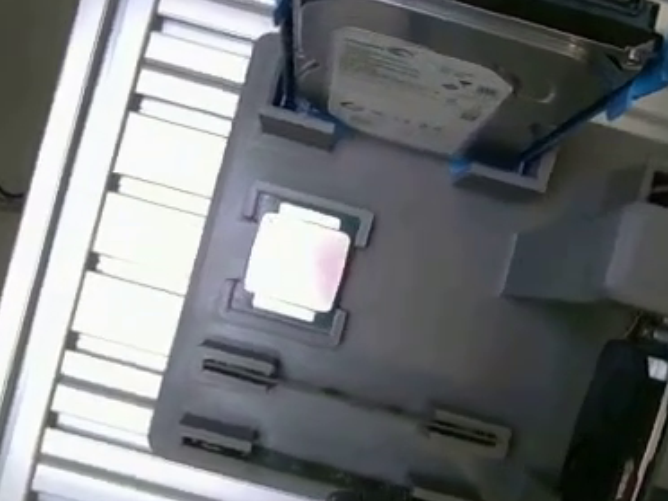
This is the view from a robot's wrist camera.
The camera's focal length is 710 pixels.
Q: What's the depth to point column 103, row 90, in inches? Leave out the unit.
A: 13.7
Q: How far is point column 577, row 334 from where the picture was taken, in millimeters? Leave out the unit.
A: 337
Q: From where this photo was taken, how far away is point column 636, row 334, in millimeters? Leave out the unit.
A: 295
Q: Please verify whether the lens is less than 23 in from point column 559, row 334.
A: Yes.
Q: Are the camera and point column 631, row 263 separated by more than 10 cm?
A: Yes.
